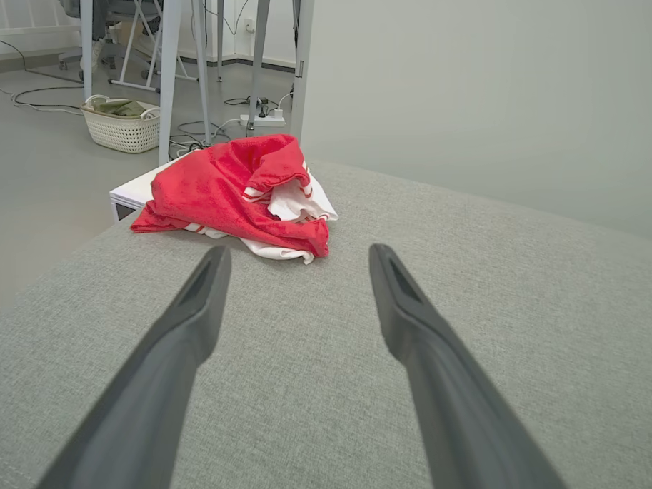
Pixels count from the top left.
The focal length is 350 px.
> How far away does the white basket at (x=120, y=125) sit from the point where this was shot?
A) 120.3 centimeters
B) 240.0 centimeters
C) 60.3 centimeters
A
> How far away does pixel (x=630, y=264) sit from the point where this was shot?
A) 23.7 centimeters
B) 39.0 centimeters
B
> How far away does pixel (x=148, y=444) sit from the point where this was shot?
A) 11.5 centimeters
B) 2.7 centimeters
C) 1.3 centimeters
D) 5.6 centimeters
D
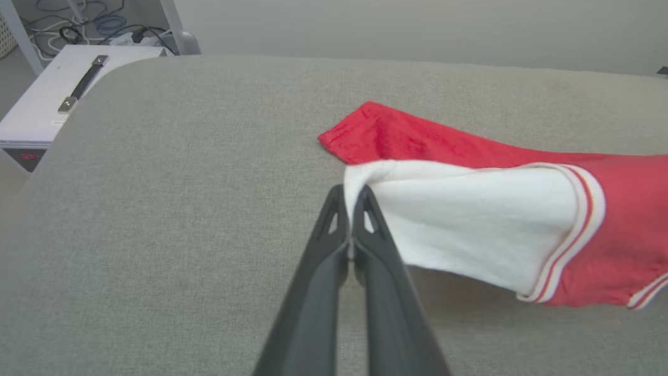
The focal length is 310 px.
> How far away does pixel (x=75, y=91) sit from the point where this was shot?
A) 126.1 centimeters
B) 67.1 centimeters
B
> How far away does pixel (x=406, y=185) sit from the point where this was shot?
A) 11.6 centimeters
B) 19.1 centimeters
A
> How far away does pixel (x=201, y=371) sit from the point where this was shot?
A) 24.9 centimeters
B) 11.4 centimeters
A
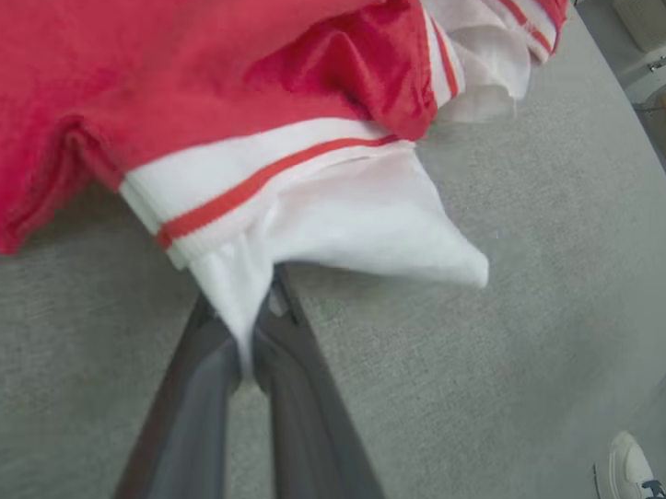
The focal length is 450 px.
> How far away does pixel (x=649, y=348) sit from the point where this was shot?
A) 79.2 centimeters
B) 36.0 centimeters
B
> How far away does pixel (x=8, y=399) sit from the point where this was shot?
A) 9.7 centimeters
B) 44.1 centimeters
C) 20.7 centimeters
D) 4.6 centimeters
A
> How far away does pixel (x=389, y=338) sit from the point where this was shot?
A) 39.9 centimeters
B) 13.0 centimeters
C) 18.9 centimeters
D) 27.4 centimeters
C
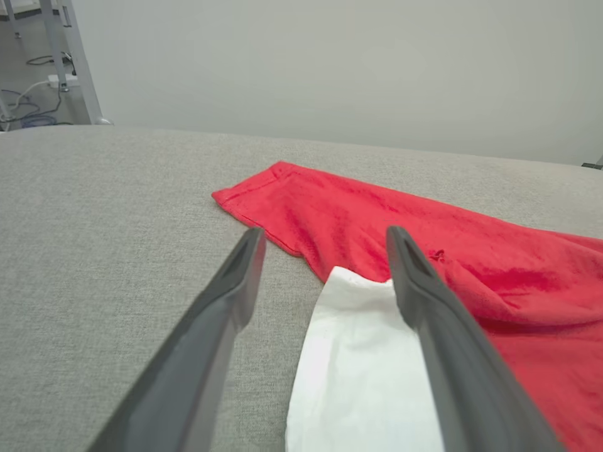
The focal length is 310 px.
> How far away does the garment at (x=478, y=263) sit from the point where this was shot?
A) 50.9 centimeters
B) 24.7 centimeters
B
> How far away does pixel (x=179, y=162) sit from the point where this was shot?
A) 8.3 centimeters
B) 34.7 centimeters
C) 17.0 centimeters
D) 4.1 centimeters
B
> How far away does pixel (x=333, y=169) sit from the point where this was shot?
A) 37.5 centimeters
B) 18.0 centimeters
C) 8.7 centimeters
D) 4.2 centimeters
A
